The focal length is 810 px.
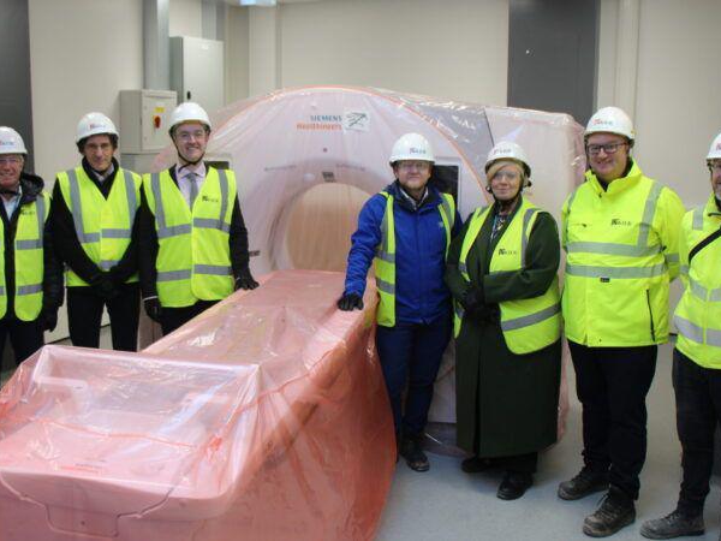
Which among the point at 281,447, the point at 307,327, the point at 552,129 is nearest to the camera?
the point at 281,447

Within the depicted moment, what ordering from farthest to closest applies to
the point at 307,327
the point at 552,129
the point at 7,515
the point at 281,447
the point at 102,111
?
the point at 102,111 > the point at 552,129 > the point at 307,327 > the point at 281,447 > the point at 7,515

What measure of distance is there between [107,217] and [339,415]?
1.30 metres

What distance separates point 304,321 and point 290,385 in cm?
62

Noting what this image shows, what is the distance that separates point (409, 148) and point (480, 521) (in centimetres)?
140

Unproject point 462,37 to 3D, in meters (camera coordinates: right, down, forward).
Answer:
(0.77, -1.78, 6.24)

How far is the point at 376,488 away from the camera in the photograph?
9.30ft

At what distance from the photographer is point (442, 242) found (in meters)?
3.19

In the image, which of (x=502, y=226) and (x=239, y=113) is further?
(x=239, y=113)

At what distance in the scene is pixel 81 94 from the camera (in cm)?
516

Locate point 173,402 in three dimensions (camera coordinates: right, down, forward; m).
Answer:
(-0.45, 0.32, 1.93)

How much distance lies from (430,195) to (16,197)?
5.29 ft

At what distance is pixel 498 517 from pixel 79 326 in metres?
1.76

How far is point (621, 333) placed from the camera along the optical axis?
270 cm

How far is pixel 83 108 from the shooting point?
5192 mm

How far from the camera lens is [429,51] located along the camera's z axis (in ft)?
20.9

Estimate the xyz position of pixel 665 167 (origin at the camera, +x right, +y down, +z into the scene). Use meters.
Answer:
(2.02, -0.68, 5.49)

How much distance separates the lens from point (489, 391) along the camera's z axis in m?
3.06

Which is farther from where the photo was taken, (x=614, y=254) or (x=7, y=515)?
(x=614, y=254)

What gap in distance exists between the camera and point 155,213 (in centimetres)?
317

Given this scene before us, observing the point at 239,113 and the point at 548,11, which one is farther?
the point at 548,11

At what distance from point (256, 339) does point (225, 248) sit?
2.89ft

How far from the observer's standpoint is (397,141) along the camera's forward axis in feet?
10.9
